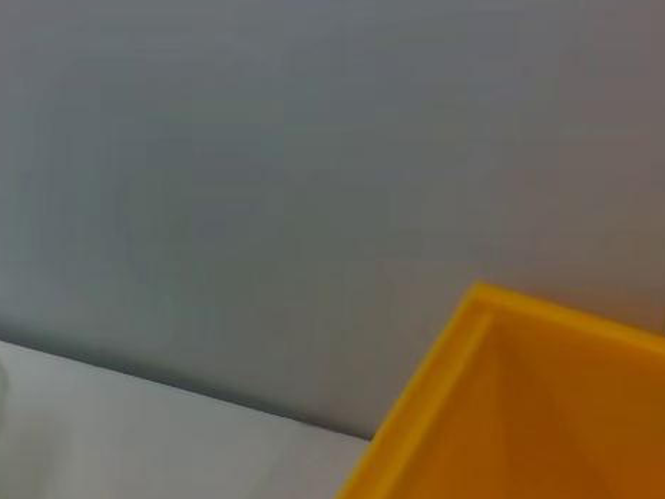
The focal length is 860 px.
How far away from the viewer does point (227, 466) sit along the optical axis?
395 millimetres

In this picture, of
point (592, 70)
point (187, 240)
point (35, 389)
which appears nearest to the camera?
point (592, 70)

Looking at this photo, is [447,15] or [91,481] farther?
[91,481]

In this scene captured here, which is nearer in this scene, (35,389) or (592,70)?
(592,70)

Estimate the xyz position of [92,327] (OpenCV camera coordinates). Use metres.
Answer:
(-0.124, 0.040, 0.445)

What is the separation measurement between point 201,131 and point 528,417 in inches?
6.31

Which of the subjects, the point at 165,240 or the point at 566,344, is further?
the point at 165,240

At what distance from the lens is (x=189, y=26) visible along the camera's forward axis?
0.300m

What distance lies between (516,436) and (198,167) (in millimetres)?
158

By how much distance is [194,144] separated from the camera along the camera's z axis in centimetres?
33.3

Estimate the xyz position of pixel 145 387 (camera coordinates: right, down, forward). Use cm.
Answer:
(-9.5, 7.0, 43.6)

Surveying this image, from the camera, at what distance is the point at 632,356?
0.282 meters

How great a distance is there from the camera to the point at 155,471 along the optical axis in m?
0.397

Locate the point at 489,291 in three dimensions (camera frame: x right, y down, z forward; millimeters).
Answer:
(55, 15, 306)

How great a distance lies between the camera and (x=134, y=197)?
0.367m

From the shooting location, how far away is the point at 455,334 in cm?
29.6

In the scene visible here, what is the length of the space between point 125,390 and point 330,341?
12.5 centimetres

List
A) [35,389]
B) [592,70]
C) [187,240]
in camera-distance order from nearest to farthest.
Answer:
[592,70] → [187,240] → [35,389]

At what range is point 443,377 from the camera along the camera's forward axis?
0.932 feet

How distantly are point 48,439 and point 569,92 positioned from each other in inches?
11.63

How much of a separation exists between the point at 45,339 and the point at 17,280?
42 mm

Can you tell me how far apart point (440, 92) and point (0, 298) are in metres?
0.297

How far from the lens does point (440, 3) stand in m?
0.257
